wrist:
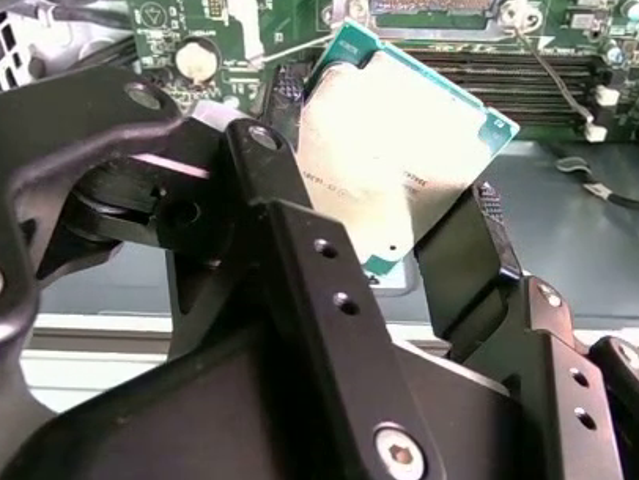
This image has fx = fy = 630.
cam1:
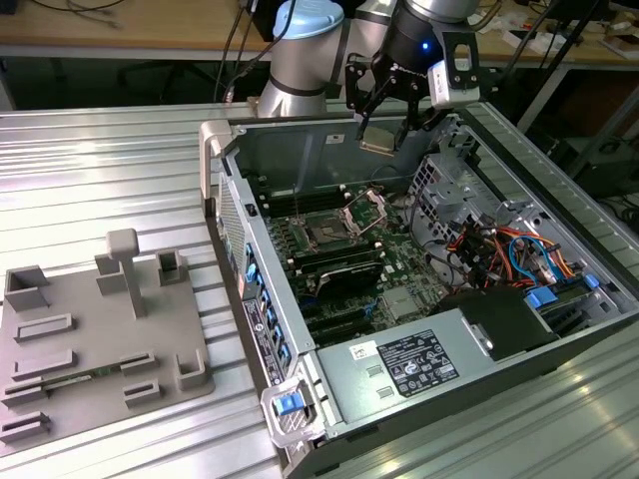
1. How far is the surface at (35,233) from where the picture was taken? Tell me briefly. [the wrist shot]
About 8.9cm.
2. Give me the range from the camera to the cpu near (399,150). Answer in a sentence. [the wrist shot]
That's 14.8cm.
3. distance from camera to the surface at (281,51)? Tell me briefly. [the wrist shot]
31.4cm.
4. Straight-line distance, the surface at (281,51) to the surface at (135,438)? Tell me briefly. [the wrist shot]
Roughly 27.5cm in a straight line.
